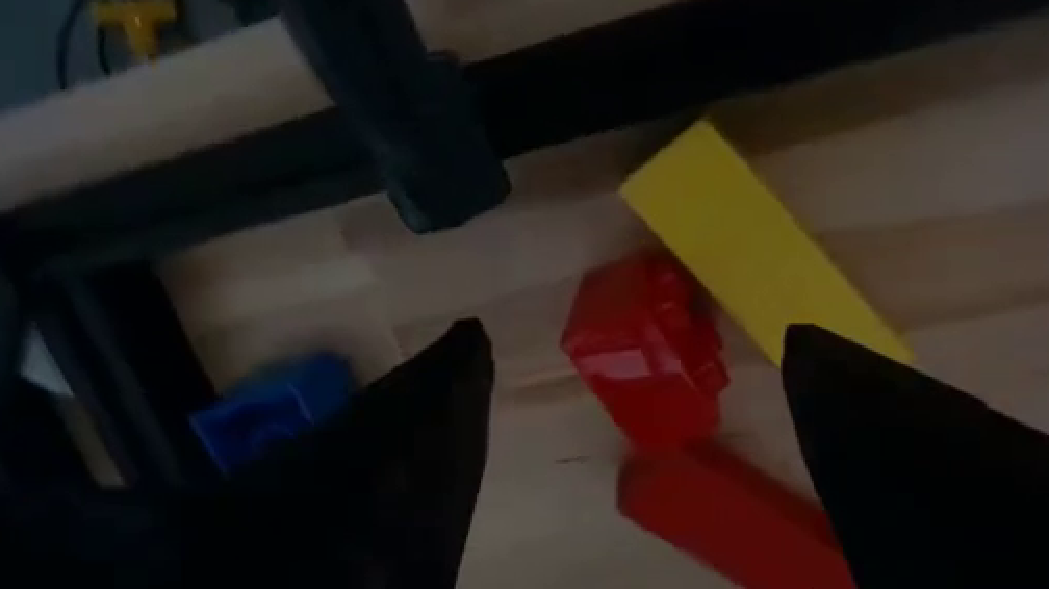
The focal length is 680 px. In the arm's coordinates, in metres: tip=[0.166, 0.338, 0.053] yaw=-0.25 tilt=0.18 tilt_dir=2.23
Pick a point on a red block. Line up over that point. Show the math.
Red block: at (644, 350)
Where the gripper would land: (656, 291)
Offset right in the picture ≈ -0.002 m
Offset up in the picture ≈ -0.011 m
Picture right, in the arm's axes = (cos(yaw), sin(yaw)) = (cos(-0.25), sin(-0.25)) = (0.969, -0.247)
Picture up, in the arm's axes = (-sin(yaw), cos(yaw)) = (0.247, 0.969)
Move = offset right * picture right + offset up * picture up = -0.002 * (0.969, -0.247) + (-0.011) * (0.247, 0.969) = (-0.005, -0.010) m
Target = tip + move = (0.166, 0.338) + (-0.005, -0.010) = (0.161, 0.328) m
Distance to move = sqrt((-0.005)^2 + (-0.010)^2) = 0.011 m
Already lined up (within 0.02 m)? 0.011 < 0.02, so yes
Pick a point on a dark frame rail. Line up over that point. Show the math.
Dark frame rail: at (565, 86)
Where the gripper would land: (656, 291)
Offset right in the picture ≈ -0.018 m
Offset up in the picture ≈ 0.043 m
Picture right, in the arm's axes = (cos(yaw), sin(yaw)) = (cos(-0.25), sin(-0.25)) = (0.969, -0.247)
Picture up, in the arm's axes = (-sin(yaw), cos(yaw)) = (0.247, 0.969)
Move = offset right * picture right + offset up * picture up = -0.018 * (0.969, -0.247) + 0.043 * (0.247, 0.969) = (-0.007, 0.046) m
Target = tip + move = (0.166, 0.338) + (-0.007, 0.046) = (0.159, 0.384) m
Distance to move = sqrt((-0.007)^2 + 0.046^2) = 0.047 m
Already lined up (within 0.02 m)? 0.047 >= 0.02, so no
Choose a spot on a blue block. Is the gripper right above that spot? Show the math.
Blue block: at (271, 411)
Where the gripper would land: (656, 291)
Offset right in the picture ≈ -0.093 m
Offset up in the picture ≈ -0.034 m
Picture right, in the arm's axes = (cos(yaw), sin(yaw)) = (cos(-0.25), sin(-0.25)) = (0.969, -0.247)
Picture up, in the arm's axes = (-sin(yaw), cos(yaw)) = (0.247, 0.969)
Move = offset right * picture right + offset up * picture up = -0.093 * (0.969, -0.247) + (-0.034) * (0.247, 0.969) = (-0.099, -0.010) m
Target = tip + move = (0.166, 0.338) + (-0.099, -0.010) = (0.067, 0.328) m
Distance to move = sqrt((-0.099)^2 + (-0.010)^2) = 0.100 m
Lined up (within 0.02 m)? 0.100 >= 0.02, so no
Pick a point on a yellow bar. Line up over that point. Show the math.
Yellow bar: at (748, 246)
Where the gripper would land: (656, 291)
Offset right in the picture ≈ 0.018 m
Offset up in the picture ≈ 0.010 m
Picture right, in the arm's axes = (cos(yaw), sin(yaw)) = (cos(-0.25), sin(-0.25)) = (0.969, -0.247)
Picture up, in the arm's axes = (-sin(yaw), cos(yaw)) = (0.247, 0.969)
Move = offset right * picture right + offset up * picture up = 0.018 * (0.969, -0.247) + 0.010 * (0.247, 0.969) = (0.020, 0.005) m
Target = tip + move = (0.166, 0.338) + (0.020, 0.005) = (0.186, 0.343) m
Distance to move = sqrt(0.020^2 + 0.005^2) = 0.021 m
Already lined up (within 0.02 m)? 0.021 >= 0.02, so no
